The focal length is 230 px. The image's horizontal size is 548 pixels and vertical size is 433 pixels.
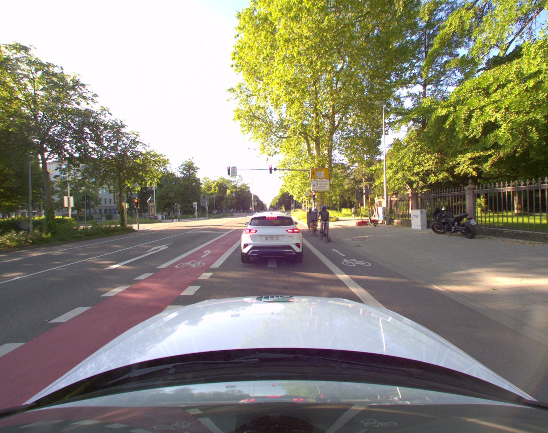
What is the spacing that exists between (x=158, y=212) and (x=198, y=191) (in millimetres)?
12167

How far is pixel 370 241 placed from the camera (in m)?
10.2

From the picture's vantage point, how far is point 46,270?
625 centimetres

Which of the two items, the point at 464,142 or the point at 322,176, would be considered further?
the point at 322,176

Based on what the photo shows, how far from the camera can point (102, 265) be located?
22.1ft

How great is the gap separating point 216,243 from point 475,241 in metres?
10.0

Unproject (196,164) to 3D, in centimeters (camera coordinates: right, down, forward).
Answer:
(-2263, -1496, 6613)

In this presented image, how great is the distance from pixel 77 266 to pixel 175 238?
20.2 feet

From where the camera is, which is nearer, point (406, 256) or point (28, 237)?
point (406, 256)

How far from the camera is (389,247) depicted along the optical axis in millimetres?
8569

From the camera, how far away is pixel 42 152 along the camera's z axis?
12.3 metres

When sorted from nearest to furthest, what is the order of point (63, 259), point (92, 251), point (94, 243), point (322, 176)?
1. point (63, 259)
2. point (92, 251)
3. point (94, 243)
4. point (322, 176)

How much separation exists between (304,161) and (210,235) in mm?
13323

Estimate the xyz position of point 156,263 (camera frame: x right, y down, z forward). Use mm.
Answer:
(-3503, 1383, 6813)

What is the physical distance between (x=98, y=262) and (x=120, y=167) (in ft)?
44.6

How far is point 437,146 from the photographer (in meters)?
10.7

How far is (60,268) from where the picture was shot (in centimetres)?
636

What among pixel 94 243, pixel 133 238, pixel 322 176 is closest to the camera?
pixel 94 243

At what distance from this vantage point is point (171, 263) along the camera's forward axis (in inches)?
268

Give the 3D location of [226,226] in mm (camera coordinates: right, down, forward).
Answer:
(-4645, 905, 22448)

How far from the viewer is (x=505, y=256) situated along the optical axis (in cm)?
603

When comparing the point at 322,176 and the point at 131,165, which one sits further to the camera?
the point at 322,176

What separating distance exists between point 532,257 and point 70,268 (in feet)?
39.7
